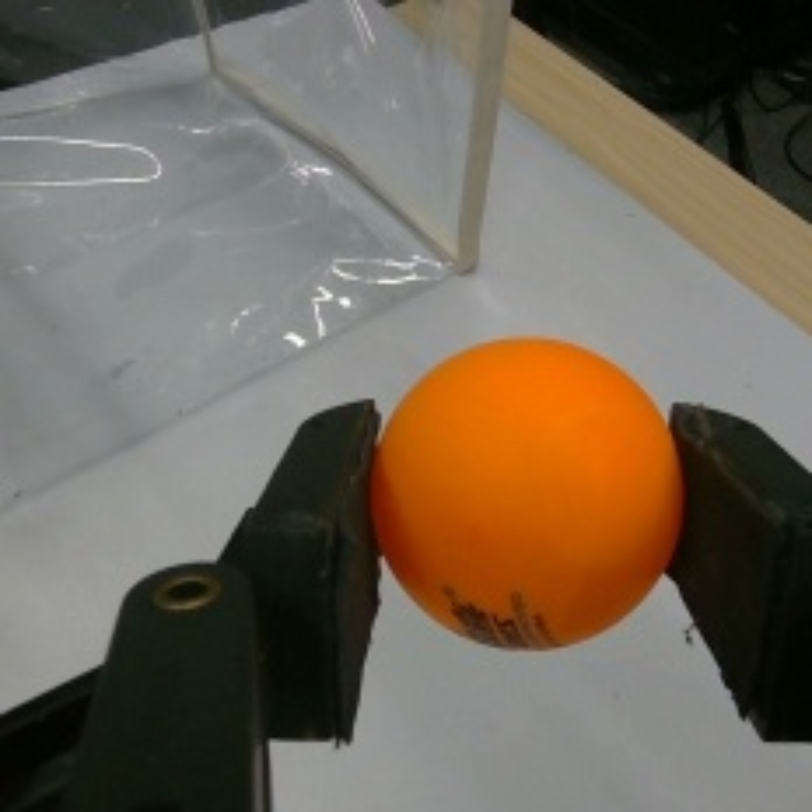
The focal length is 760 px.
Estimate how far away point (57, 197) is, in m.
0.36
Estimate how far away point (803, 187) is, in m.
1.46
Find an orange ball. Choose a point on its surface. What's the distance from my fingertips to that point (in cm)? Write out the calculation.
Where the fingertips would meet: at (520, 463), depth ≈ 11.2 cm
Orange ball: at (526, 491), depth ≈ 7.1 cm
Ahead = object depth - fingertip depth = 7.1 - 11.2 = -4.1 cm
Right of the fingertips ≈ -0.3 cm
Down from the fingertips ≈ 0.0 cm
Straight-line distance = sqrt(ahead^2 + right^2 + down^2) = sqrt((-4.1)^2 + (-0.3)^2 + 0.0^2) = 4.1 cm
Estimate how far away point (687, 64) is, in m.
1.50
